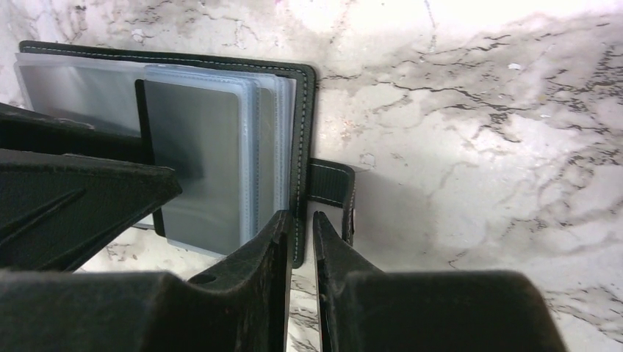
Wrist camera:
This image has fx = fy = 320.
Comparing the point at x=125, y=159 with the point at x=284, y=281, the object at greater depth is the point at x=125, y=159.
Measured from the camera, the point at x=403, y=182 is 14 centimeters away.
By my estimate, the point at x=457, y=77 is 12 centimeters from the camera.
